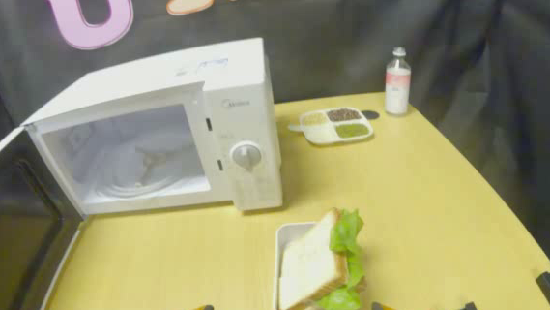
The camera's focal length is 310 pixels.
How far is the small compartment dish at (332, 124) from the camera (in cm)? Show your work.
Physical span ≈ 16.9 cm
Opposite edges: (299, 128), (369, 122)
Span in pixels = √((369 - 299)² + (128 - 122)²) = 70 px
Distance = focal length × physical span / span in pixels = 310 × 16.9 / 70 = 74.8 cm
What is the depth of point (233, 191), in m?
0.485
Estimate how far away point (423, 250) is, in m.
0.418
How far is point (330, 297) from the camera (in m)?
0.300
